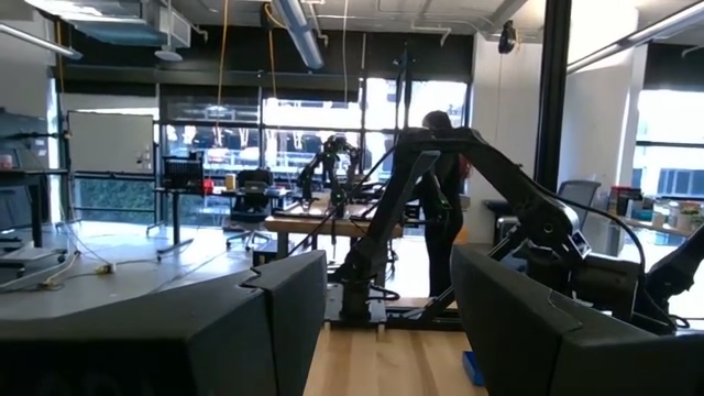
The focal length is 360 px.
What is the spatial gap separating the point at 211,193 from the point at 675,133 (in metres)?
5.645

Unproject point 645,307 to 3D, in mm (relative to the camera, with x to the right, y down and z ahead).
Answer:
(580, 213, 706)

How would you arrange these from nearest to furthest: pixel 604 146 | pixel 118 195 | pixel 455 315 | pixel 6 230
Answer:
pixel 455 315
pixel 6 230
pixel 604 146
pixel 118 195

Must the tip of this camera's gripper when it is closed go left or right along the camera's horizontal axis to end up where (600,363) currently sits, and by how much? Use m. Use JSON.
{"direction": "right", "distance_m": 0.024}

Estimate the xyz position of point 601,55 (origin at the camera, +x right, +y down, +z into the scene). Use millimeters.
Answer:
(2759, -1639, 3957)

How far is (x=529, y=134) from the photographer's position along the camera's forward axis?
4.522 meters

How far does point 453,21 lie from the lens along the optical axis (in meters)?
4.439

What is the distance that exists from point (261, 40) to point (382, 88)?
5.553 feet

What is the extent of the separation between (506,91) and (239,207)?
141.07 inches

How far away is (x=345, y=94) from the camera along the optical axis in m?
4.693

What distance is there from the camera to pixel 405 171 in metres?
0.644

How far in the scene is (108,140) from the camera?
4188 millimetres

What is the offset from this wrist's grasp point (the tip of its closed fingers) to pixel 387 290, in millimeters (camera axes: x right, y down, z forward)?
(63, 185, 703)

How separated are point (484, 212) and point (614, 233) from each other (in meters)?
1.508

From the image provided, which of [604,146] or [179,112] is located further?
[179,112]

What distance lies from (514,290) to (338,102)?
4.797 m

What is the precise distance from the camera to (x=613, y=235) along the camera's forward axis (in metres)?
3.455

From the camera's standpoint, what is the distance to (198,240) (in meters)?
4.352

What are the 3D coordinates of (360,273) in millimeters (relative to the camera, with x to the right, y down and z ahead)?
(9, 146, 723)

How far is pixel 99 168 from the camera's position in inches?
164.98

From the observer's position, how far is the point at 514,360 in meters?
0.070

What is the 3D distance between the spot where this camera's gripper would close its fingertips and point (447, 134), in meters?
0.510

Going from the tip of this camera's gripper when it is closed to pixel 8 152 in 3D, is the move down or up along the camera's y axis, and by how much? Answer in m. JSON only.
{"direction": "up", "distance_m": 0.448}

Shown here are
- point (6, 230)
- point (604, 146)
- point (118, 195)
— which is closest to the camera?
point (6, 230)

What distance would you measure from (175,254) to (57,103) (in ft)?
8.395

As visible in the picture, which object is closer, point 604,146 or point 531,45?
point 604,146
